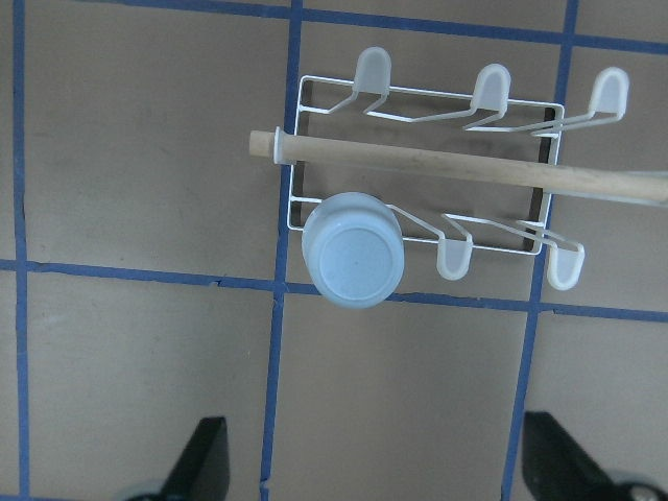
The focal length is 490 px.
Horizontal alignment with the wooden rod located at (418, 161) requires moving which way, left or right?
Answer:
Right.
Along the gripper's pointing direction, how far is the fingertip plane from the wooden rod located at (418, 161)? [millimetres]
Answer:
113 mm.
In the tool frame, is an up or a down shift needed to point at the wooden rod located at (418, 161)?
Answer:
Up.
